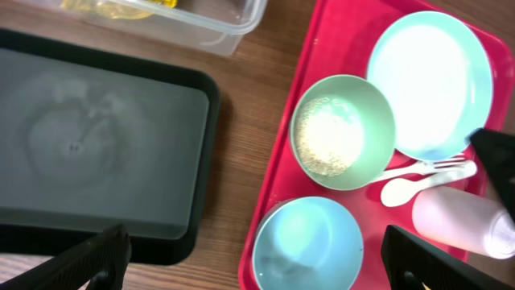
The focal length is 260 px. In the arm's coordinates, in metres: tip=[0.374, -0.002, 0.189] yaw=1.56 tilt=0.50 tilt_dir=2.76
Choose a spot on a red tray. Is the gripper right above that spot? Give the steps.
Red tray: pixel (349, 21)
Where the gripper would land: (221, 176)
Offset right in the image ~ 0.153 m
Offset up in the image ~ 0.190 m
Image right, in the arm's axes = (cos(yaw), sin(yaw)) = (cos(1.56), sin(1.56)) = (0.011, 1.000)
Image up, in the arm's axes = (-sin(yaw), cos(yaw)) = (-1.000, 0.011)
Move = offset right * image right + offset up * image up = 0.153 * (0.011, 1.000) + 0.190 * (-1.000, 0.011) = (-0.188, 0.155) m
Goal = tip + move = (0.374, -0.002) + (-0.188, 0.155) = (0.186, 0.153) m
Distance to move = sqrt((-0.188)**2 + 0.155**2) = 0.244 m
Lined up (within 0.02 m)? 0.244 >= 0.02, so no
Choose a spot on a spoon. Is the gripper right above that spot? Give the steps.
Spoon: pixel (401, 188)
Where the gripper would land: (221, 176)
Offset right in the image ~ 0.225 m
Offset up in the image ~ -0.018 m
Image right, in the arm's axes = (cos(yaw), sin(yaw)) = (cos(1.56), sin(1.56)) = (0.011, 1.000)
Image up, in the arm's axes = (-sin(yaw), cos(yaw)) = (-1.000, 0.011)
Move = offset right * image right + offset up * image up = 0.225 * (0.011, 1.000) + (-0.018) * (-1.000, 0.011) = (0.020, 0.225) m
Goal = tip + move = (0.374, -0.002) + (0.020, 0.225) = (0.394, 0.223) m
Distance to move = sqrt(0.020**2 + 0.225**2) = 0.226 m
Lined up (within 0.02 m)? 0.226 >= 0.02, so no
